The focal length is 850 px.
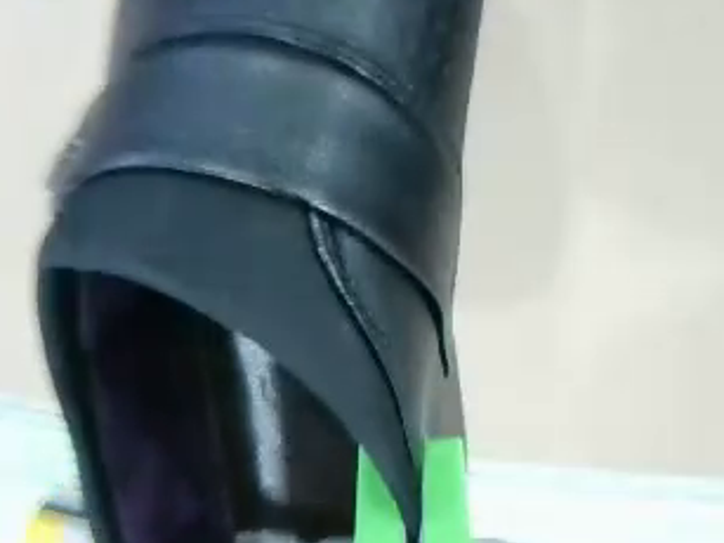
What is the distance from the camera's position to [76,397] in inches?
5.67

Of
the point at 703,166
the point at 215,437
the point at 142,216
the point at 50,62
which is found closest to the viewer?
the point at 142,216

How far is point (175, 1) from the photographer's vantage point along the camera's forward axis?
0.128 meters

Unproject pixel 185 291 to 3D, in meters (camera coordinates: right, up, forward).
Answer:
(-0.023, -0.003, 0.111)

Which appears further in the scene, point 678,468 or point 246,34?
point 678,468

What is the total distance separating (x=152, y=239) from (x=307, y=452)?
0.221ft

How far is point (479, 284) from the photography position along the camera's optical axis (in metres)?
0.370

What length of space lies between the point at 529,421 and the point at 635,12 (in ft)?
0.627

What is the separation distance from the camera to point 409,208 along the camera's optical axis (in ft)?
0.405

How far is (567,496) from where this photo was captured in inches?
22.32

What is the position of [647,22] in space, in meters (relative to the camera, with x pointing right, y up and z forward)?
(0.110, 0.097, 0.311)

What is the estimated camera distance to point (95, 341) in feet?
0.469

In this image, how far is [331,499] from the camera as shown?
16.6 centimetres

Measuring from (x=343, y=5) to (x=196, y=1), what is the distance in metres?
0.023

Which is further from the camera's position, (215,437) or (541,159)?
(541,159)

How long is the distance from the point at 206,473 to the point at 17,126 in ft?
0.943

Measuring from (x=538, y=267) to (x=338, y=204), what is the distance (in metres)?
0.259

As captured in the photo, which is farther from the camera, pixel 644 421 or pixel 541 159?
pixel 644 421

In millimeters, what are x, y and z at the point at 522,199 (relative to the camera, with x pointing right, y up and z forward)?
(66, 30, 351)

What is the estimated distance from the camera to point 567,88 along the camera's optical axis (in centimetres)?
32.8

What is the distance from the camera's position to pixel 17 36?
1.216 feet

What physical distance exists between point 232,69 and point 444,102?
0.113 ft

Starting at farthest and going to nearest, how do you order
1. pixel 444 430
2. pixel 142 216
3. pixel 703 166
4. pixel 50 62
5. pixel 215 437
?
1. pixel 50 62
2. pixel 703 166
3. pixel 215 437
4. pixel 444 430
5. pixel 142 216
